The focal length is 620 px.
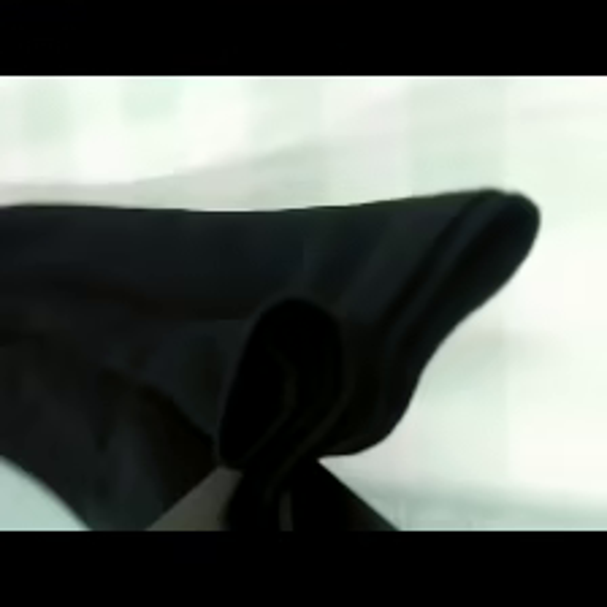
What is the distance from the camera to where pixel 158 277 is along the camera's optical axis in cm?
32.1

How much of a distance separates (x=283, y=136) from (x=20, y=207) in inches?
6.94

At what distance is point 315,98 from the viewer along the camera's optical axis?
28.0 centimetres

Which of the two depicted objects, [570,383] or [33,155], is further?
[33,155]

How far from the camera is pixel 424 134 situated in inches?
10.32

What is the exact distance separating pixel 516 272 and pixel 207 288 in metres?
0.142

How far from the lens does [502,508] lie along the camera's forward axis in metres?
0.286

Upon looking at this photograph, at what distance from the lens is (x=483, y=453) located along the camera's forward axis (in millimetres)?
285

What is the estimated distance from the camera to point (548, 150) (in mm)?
242

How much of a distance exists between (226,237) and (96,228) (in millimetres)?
85

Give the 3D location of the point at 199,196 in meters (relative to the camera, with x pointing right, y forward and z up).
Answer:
(-0.034, 0.324, 0.073)

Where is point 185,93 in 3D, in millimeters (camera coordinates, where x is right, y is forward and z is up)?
(-39, 311, 122)

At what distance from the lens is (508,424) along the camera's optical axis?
0.908 feet

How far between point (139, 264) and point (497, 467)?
203 mm

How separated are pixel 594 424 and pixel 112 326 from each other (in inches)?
9.30

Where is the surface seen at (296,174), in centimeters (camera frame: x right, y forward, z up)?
(1.6, 29.5, 7.7)

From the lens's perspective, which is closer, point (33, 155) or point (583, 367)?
point (583, 367)

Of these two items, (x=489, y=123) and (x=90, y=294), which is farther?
(x=90, y=294)

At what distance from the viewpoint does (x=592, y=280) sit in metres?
0.247

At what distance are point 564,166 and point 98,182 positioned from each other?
0.239m

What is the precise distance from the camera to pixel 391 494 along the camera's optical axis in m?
0.311
